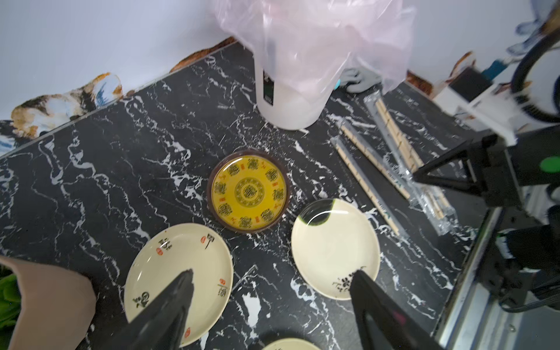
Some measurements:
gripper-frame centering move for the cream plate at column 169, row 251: 16.2 cm left; 15.4 cm down
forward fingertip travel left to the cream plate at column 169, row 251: 15.8 cm
